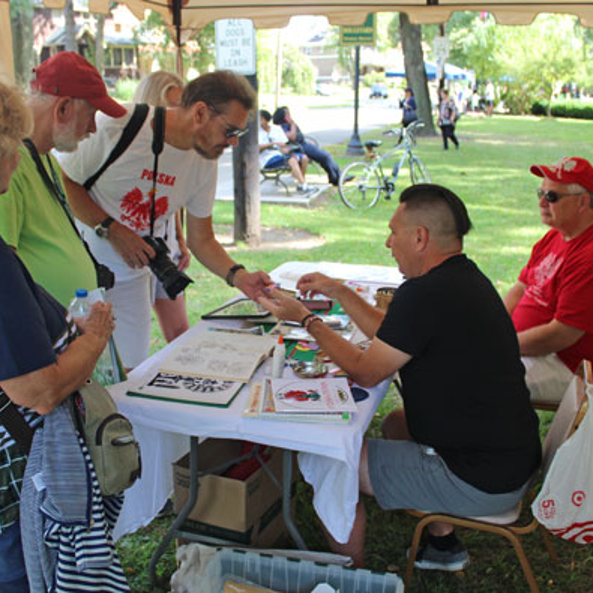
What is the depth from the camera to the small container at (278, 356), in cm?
239.7
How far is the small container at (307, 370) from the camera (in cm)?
239.5
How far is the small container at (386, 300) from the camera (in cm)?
298.2
